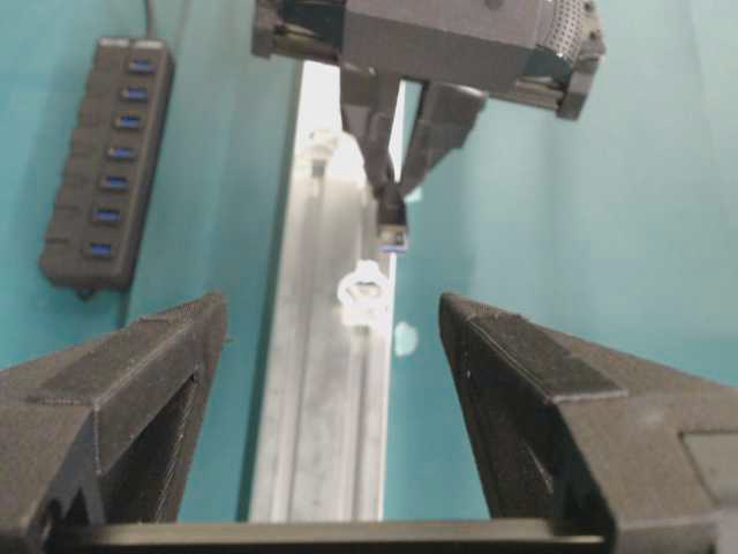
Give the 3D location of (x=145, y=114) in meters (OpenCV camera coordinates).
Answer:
(-0.123, -0.093, 0.431)

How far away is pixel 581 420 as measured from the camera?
0.081 meters

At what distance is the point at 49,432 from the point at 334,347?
28.4 centimetres

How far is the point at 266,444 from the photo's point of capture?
13.50 inches

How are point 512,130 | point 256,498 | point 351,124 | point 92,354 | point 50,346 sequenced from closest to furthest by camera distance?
1. point 92,354
2. point 351,124
3. point 256,498
4. point 50,346
5. point 512,130

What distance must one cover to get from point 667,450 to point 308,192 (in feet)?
1.107

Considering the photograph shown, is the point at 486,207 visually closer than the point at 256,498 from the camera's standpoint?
No

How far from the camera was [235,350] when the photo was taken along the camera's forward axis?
1.265 ft

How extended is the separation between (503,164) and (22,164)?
0.289 m

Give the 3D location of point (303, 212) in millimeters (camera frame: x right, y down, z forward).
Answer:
(-28, -32, 396)

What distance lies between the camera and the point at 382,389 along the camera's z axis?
355mm

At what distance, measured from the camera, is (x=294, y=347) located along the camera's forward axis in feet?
1.183

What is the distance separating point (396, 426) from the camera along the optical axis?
37.0cm

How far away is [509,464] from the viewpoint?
0.121 m

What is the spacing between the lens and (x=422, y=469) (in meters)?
0.360

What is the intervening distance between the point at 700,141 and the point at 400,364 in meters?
0.239

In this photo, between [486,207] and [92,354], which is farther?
[486,207]

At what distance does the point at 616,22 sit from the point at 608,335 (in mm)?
228

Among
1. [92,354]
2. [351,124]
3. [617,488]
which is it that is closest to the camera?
[617,488]

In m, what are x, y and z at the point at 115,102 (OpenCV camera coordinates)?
(-0.142, -0.101, 0.435)

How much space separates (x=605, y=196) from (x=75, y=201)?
0.997 feet

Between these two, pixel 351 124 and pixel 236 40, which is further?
pixel 236 40

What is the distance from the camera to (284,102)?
459 millimetres
